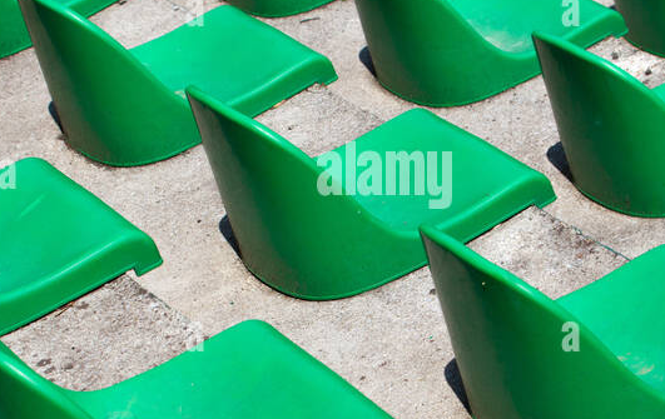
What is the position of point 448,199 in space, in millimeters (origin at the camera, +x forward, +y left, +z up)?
(4017, -301, 26)

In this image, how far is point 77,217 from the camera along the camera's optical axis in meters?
3.90

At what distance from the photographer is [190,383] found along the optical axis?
11.1 ft

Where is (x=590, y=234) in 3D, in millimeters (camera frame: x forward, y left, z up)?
(4170, -693, -67)

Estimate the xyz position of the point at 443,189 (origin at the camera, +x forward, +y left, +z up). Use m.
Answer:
(4.05, -0.29, 0.05)

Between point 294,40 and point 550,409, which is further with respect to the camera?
point 294,40

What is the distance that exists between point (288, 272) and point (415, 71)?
1.11 m

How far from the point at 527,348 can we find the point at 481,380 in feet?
0.76

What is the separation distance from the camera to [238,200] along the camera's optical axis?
3.83 meters

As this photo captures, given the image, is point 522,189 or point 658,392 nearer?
point 658,392

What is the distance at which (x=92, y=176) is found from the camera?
4.48 metres

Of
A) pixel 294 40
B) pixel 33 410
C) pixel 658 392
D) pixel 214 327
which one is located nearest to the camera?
pixel 33 410

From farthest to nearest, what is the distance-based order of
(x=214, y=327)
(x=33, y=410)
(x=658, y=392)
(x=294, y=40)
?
1. (x=294, y=40)
2. (x=214, y=327)
3. (x=658, y=392)
4. (x=33, y=410)

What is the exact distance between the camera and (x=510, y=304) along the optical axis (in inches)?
119

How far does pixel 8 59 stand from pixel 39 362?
5.51ft

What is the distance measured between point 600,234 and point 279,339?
114 cm

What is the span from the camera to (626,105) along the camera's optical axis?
3935 mm

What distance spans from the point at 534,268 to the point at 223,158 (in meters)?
0.83

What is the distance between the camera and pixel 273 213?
3.75m

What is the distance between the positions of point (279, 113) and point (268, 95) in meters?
0.06

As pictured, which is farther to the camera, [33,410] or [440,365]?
[440,365]

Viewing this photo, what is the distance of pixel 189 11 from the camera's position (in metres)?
5.29

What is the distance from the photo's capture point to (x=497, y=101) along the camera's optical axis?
476 cm
